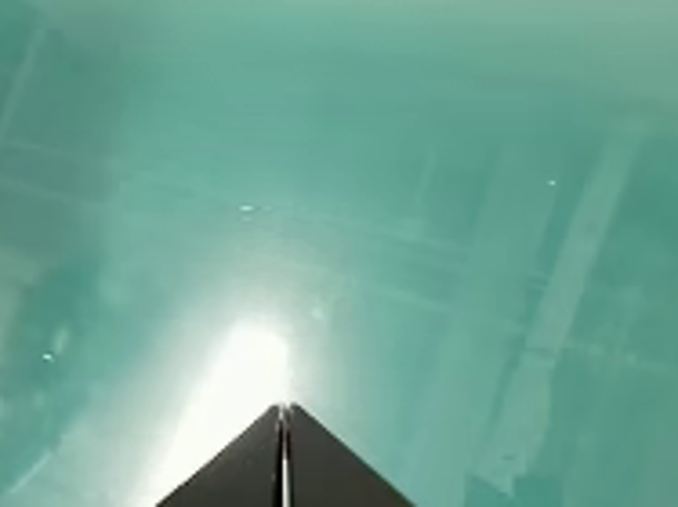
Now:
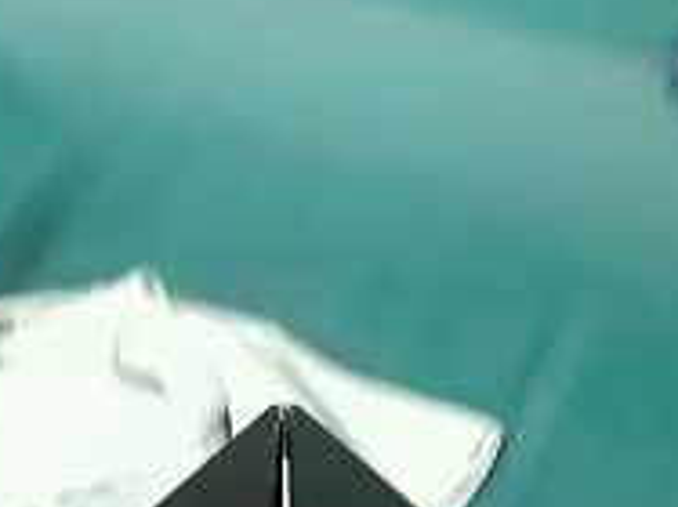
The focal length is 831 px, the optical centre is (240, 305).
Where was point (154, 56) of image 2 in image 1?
out of view
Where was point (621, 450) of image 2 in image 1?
[672, 236]
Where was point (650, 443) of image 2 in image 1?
out of view
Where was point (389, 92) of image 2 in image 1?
out of view
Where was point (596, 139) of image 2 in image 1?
out of view
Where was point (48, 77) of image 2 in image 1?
out of view
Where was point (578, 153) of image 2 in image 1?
out of view
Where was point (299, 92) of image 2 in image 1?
out of view
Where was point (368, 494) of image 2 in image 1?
on the gripper
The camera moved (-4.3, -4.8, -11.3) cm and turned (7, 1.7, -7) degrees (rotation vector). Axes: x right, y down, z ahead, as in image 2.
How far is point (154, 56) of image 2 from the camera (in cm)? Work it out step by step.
Same point in image 1: out of view, so can't triangulate
Depth by eye ≈ 69.0 cm
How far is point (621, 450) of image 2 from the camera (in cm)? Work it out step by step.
Same point in image 1: (672, 236)
Lens distortion: small
With the camera's turn undone = (672, 236) rotated by (-7, -1.7, 7) degrees = (641, 389)
Parallax in y = 389 - 450 = -61 px
Pixels from centre = 389 - 305 = 84 px
Depth = (focal length × move down - pixels from centre × move ahead) / parallax = (831 × (-4.8) - 84 × (-11.3)) / (-61) = (-3988.8 - (-949.2)) / (-61) = -3039.6 / (-61) = 49.8 cm
